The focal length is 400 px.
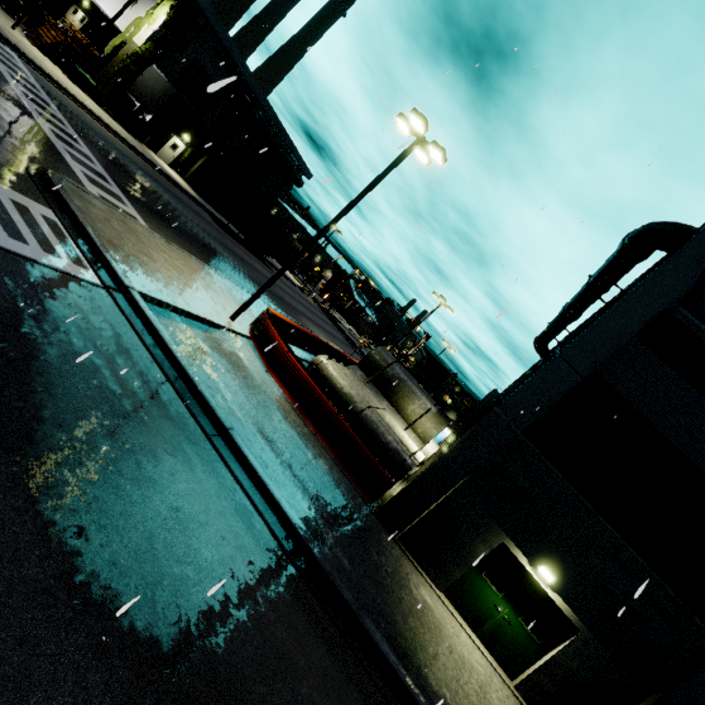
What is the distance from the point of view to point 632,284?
19.3 meters

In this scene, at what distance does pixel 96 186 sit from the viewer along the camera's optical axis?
608 inches

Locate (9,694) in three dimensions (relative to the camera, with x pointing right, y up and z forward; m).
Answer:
(-2.73, -2.73, 3.22)

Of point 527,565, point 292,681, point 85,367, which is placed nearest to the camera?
point 292,681

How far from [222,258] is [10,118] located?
13081mm

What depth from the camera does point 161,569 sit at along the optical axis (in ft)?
17.0

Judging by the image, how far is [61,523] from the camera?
4.60m

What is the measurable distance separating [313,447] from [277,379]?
308cm

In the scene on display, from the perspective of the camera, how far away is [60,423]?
5.65m

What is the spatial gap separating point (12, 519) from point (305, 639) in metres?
4.47

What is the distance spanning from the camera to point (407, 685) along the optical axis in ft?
23.2

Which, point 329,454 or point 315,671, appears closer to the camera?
point 315,671

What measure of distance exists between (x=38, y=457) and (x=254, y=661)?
378cm

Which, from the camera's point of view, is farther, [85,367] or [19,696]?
[85,367]

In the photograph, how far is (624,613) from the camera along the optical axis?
35.7ft

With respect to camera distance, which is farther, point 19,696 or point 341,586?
point 341,586

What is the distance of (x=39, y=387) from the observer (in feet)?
19.2

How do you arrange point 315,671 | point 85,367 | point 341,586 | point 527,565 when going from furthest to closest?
point 527,565 → point 341,586 → point 85,367 → point 315,671

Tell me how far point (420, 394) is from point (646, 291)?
1117 centimetres

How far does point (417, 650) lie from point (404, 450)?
6.26m

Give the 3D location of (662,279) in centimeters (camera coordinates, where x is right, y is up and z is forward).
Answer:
(916, 213, 1185)

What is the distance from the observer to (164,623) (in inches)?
184

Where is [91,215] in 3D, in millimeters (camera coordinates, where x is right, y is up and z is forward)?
(-7561, 3953, 11896)
